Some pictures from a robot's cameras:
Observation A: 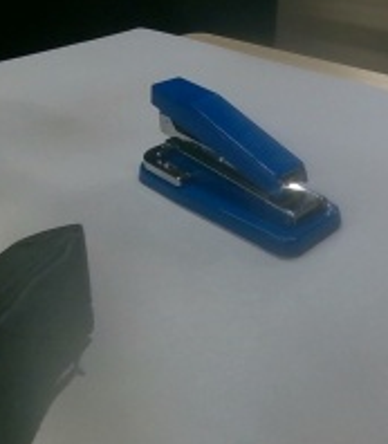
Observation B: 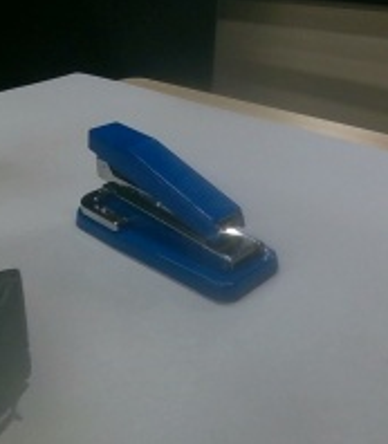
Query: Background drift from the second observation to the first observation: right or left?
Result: right
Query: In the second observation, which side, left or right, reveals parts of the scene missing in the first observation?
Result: right
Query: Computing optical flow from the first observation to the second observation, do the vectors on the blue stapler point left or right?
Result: left
